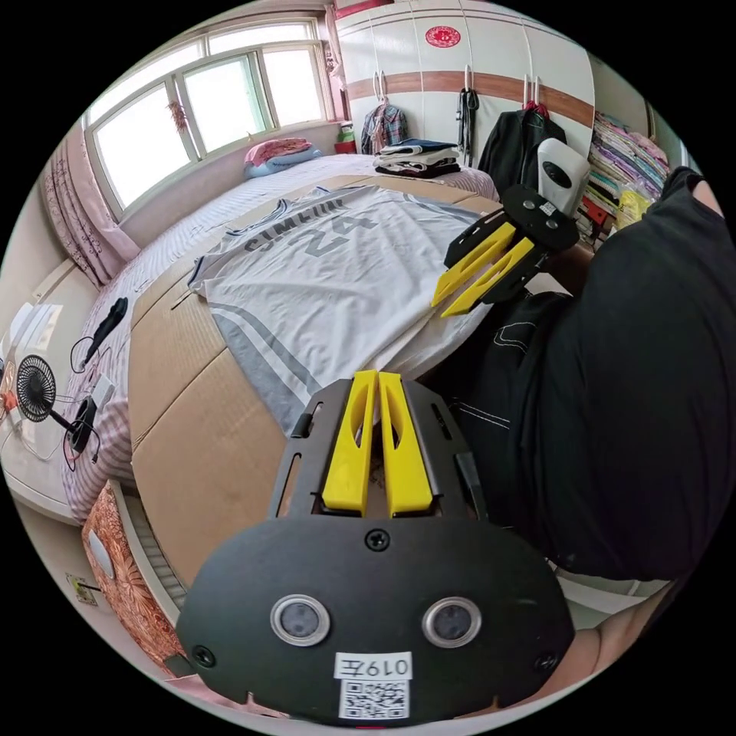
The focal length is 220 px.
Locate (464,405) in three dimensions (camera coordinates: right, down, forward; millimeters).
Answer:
(102, 35, 221)

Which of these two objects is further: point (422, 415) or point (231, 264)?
point (231, 264)

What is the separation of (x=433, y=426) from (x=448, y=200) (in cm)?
66.0

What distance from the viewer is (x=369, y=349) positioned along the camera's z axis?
9.66 inches

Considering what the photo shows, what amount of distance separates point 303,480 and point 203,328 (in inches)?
14.90

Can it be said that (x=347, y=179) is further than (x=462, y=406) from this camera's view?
Yes

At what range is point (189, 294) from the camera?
0.382 metres

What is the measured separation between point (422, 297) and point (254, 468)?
29.3 centimetres

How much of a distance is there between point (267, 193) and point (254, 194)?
16.6 cm

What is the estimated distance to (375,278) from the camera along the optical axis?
0.994 feet

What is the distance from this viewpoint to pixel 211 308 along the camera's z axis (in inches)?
12.57

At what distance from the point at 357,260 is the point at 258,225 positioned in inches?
17.43

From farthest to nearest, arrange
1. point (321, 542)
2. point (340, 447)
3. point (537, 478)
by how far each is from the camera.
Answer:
point (537, 478), point (340, 447), point (321, 542)

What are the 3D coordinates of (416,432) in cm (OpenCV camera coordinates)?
(1.9, 2.4, 8.5)

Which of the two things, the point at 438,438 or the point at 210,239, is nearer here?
the point at 438,438

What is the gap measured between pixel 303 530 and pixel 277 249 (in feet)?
1.591

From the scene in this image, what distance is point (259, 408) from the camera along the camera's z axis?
0.228 meters

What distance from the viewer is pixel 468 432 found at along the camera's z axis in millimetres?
207

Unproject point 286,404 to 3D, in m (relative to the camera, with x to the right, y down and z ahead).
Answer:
(-0.091, 0.034, 0.223)

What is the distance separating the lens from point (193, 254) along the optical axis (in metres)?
0.516

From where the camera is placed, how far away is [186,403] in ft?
0.779

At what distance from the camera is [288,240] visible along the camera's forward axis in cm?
40.0

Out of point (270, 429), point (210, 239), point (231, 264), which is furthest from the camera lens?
point (210, 239)
